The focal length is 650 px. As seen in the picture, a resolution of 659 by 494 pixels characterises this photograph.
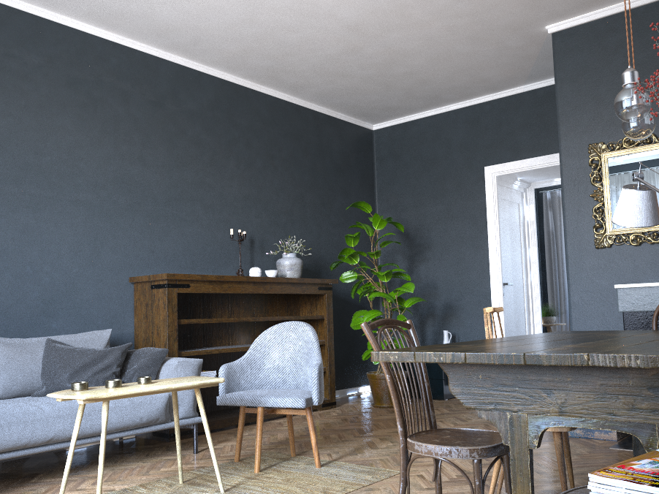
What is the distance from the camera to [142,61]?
16.7ft

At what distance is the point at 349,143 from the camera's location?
23.3 ft

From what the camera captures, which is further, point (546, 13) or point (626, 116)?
point (546, 13)

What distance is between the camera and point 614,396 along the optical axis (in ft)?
5.44

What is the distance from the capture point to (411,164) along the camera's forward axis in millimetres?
7128

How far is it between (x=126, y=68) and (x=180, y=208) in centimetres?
114

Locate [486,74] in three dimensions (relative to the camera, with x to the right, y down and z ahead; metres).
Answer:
(1.45, -1.58, 6.01)

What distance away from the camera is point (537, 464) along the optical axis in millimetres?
3471

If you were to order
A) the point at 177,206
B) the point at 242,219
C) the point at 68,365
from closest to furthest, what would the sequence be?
the point at 68,365 → the point at 177,206 → the point at 242,219

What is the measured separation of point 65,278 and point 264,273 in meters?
1.92

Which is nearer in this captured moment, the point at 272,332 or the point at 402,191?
the point at 272,332

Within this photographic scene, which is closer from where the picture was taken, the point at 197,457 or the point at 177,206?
the point at 197,457

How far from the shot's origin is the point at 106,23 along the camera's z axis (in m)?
4.73

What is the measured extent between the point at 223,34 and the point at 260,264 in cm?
200

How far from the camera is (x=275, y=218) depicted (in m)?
6.09

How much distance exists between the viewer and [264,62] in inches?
218

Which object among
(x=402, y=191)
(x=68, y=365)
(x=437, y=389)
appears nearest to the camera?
(x=68, y=365)

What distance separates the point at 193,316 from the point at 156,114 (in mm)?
1634

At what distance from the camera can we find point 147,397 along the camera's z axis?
3.82 metres

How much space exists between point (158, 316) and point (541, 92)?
4.13 metres

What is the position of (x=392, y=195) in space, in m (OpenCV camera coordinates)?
(0.71, -0.57, 7.26)

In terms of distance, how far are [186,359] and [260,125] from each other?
272 centimetres

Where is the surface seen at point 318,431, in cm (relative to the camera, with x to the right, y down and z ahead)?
(-8, 134, 468)
